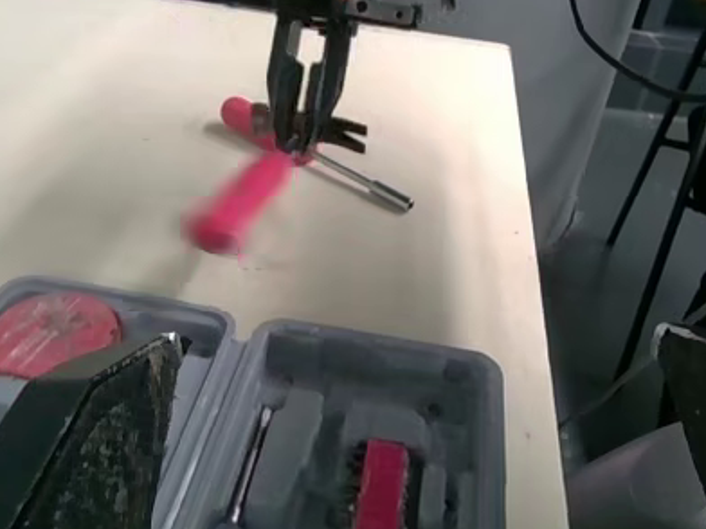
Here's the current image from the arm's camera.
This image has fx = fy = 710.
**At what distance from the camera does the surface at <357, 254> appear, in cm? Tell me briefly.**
Looks like 42.0 centimetres.

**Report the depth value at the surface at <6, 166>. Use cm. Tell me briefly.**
Roughly 46.9 centimetres.

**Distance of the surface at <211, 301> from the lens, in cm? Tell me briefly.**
37.5 centimetres or so.

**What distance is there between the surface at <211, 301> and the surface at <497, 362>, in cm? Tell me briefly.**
About 15.1 centimetres, straight-line.

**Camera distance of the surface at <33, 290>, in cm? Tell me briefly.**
Looks like 34.7 centimetres.

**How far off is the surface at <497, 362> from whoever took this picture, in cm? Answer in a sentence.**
I'd say 35.5 centimetres.

